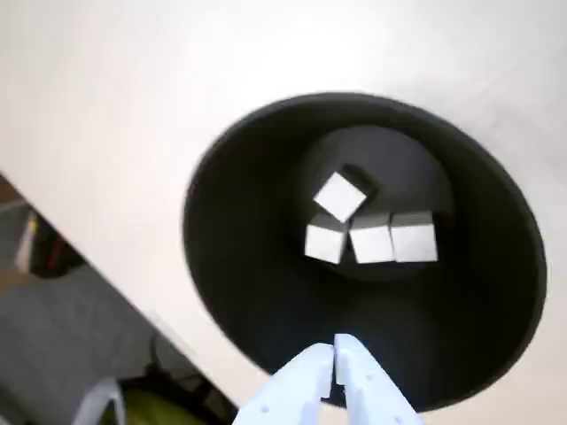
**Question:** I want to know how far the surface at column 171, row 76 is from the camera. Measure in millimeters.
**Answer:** 236 millimeters

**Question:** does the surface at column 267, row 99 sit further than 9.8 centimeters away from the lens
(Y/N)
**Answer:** Y

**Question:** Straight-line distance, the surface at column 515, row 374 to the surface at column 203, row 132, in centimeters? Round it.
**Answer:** 29 centimeters

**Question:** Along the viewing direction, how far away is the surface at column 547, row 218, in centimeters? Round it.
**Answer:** 18 centimeters

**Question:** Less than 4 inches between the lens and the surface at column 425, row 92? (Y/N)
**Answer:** N

